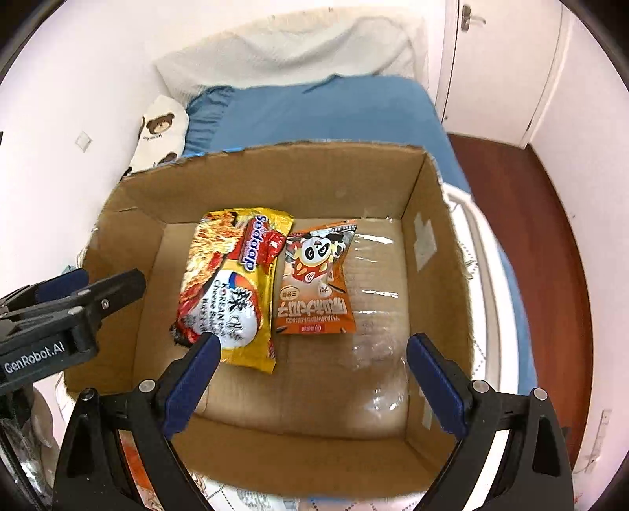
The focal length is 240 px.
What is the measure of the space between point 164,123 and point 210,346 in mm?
1338

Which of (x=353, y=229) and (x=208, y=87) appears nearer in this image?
(x=353, y=229)

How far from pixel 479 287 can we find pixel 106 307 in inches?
12.13

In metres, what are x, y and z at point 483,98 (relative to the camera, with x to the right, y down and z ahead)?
(1.134, -1.103, 1.000)

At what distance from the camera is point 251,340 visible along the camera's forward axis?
0.210 meters

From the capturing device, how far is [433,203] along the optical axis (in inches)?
6.67

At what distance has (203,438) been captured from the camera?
155mm

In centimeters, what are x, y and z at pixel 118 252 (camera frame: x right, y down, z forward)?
(-22.7, -1.6, 22.0)

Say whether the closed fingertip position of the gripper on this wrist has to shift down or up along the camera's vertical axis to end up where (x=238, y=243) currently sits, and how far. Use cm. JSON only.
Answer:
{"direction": "up", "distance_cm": 6.0}

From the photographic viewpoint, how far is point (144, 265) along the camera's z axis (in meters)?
0.259

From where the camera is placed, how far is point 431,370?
78mm

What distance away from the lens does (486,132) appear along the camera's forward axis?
124.5cm

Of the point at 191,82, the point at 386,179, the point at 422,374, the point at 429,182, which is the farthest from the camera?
the point at 191,82

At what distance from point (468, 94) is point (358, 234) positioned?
162.5 cm

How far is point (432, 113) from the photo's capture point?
804 millimetres

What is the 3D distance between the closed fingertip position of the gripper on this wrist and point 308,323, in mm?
81

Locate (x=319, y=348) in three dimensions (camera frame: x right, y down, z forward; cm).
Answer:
(0.7, 7.6, 21.8)

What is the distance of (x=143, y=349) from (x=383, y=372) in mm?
273

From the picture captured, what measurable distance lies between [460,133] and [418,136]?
1.027 meters

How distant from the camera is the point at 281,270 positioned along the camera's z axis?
0.247 metres

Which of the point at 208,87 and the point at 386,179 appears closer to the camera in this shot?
the point at 386,179

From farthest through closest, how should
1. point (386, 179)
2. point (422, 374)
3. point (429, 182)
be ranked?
point (386, 179) > point (429, 182) > point (422, 374)

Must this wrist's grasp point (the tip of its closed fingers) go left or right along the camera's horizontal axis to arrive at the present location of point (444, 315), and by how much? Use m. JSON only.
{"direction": "right", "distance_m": 0.091}

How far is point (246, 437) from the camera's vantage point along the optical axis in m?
0.174

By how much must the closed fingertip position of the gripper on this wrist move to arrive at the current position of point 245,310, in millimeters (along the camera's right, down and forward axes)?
(-60, 3, 80)

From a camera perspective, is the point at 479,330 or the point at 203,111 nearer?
the point at 479,330

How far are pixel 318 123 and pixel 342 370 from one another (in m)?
0.942
